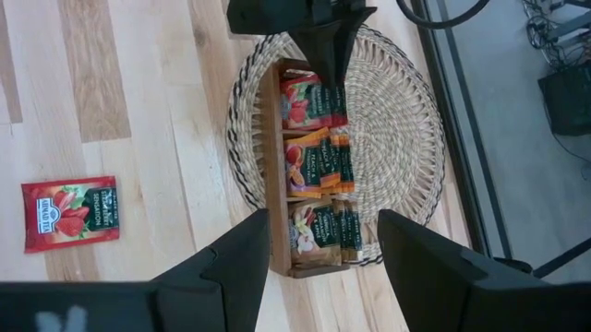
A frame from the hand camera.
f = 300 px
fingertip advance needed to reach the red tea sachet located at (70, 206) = 0.161m
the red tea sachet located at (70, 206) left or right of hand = Left
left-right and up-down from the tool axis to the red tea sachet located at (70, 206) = Left: 0.231m, down: 0.081m
